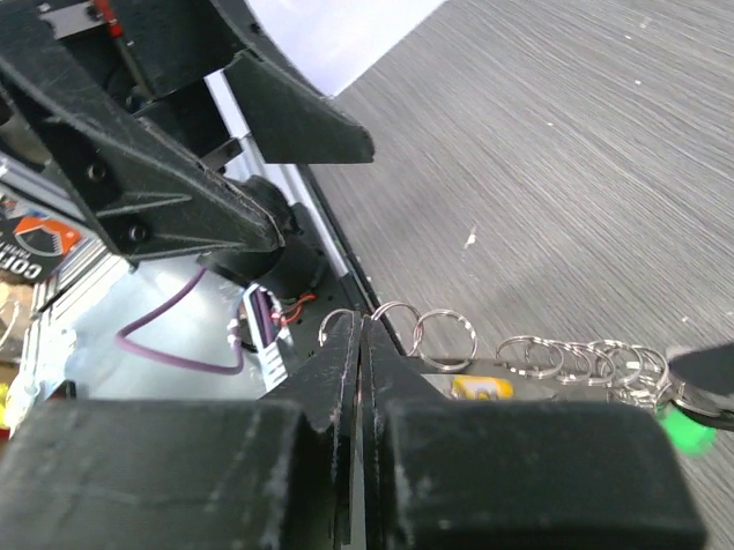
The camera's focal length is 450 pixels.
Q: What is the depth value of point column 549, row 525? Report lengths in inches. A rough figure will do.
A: 1 in.
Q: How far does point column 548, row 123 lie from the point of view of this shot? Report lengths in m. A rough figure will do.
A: 0.40 m.
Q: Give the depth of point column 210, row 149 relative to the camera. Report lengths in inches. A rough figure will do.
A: 10 in.
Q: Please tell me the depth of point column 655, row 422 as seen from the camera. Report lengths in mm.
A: 35 mm.
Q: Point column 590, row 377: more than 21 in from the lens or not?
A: No.
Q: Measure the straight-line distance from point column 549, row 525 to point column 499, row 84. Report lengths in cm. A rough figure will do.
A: 48 cm.
